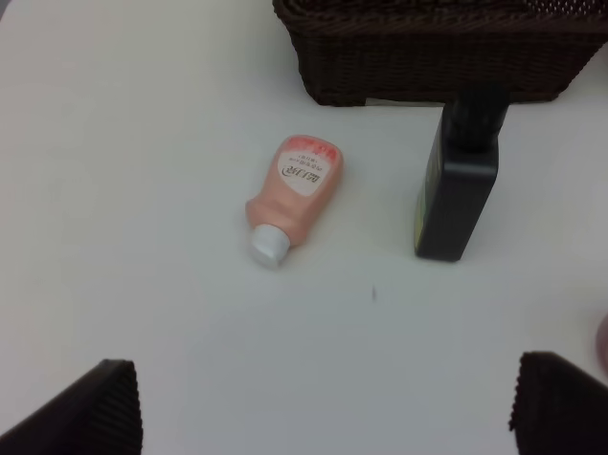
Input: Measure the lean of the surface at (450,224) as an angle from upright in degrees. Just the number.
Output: 3
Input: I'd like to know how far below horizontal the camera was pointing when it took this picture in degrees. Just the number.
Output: 54
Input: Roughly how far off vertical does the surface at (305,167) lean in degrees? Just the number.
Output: 89
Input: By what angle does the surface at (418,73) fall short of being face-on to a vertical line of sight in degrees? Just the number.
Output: 82
